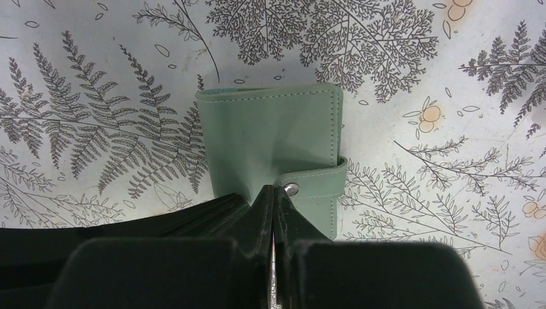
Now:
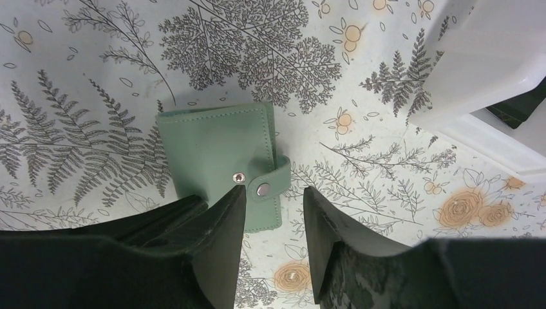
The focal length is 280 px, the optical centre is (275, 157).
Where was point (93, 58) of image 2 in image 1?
[124, 18]
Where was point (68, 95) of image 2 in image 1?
[95, 64]
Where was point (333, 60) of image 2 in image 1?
[428, 33]
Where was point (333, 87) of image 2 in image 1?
[423, 69]
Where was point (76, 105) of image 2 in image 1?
[104, 76]
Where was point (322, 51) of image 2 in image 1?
[416, 19]
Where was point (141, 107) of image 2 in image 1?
[178, 83]
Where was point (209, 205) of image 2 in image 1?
[250, 206]
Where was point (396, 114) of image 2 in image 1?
[503, 111]
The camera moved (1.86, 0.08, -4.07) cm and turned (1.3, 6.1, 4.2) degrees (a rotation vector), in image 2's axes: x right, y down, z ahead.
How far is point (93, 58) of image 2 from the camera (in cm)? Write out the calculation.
Same point in image 1: (124, 18)
Lens distortion: small
Without the rotation = (124, 18) rotated by (-1.3, -6.1, -4.2) degrees = (75, 30)
Shift in y = 30 - 58 = -28 px
Pixels from centre = 30 - 157 = -127 px
Depth = (focal length * move down - pixels from centre * move ahead) / shift = (280 * 0.08 - (-127) * (-4.07)) / (-28) = (22.4 - 516.89) / (-28) = -494.49 / (-28) = 17.7 cm
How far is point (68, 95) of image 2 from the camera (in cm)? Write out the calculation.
Same point in image 1: (95, 64)
Lens distortion: small
Without the rotation = (95, 64) rotated by (-1.3, -6.1, -4.2) degrees = (44, 79)
Shift in x = 44 - 68 = -24 px
Pixels from centre = 44 - 275 = -231 px
Depth = (focal length * move right - pixels from centre * move ahead) / shift = (280 * 1.86 - (-231) * (-4.07)) / (-24) = (520.8 - 940.17) / (-24) = -419.37 / (-24) = 17.5 cm
